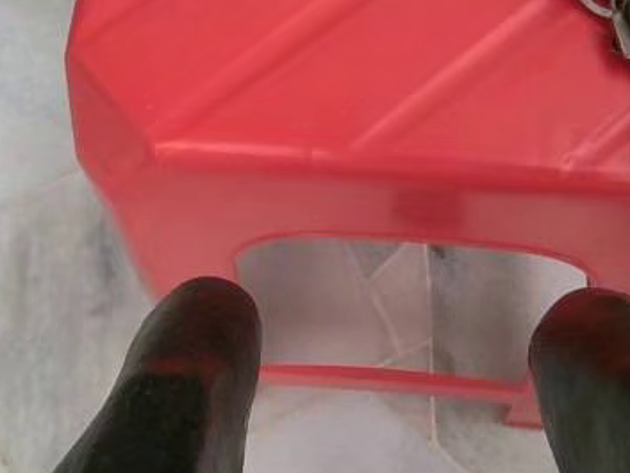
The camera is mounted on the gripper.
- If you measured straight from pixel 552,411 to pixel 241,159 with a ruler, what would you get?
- Looks like 15.1 centimetres.
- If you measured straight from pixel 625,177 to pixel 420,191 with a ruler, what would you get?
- Looks like 6.3 centimetres.
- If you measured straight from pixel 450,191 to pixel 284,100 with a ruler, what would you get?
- Looks like 6.1 centimetres.
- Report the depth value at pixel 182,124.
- It's 23.6 centimetres away.
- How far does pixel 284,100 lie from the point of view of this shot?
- Roughly 23.6 centimetres.
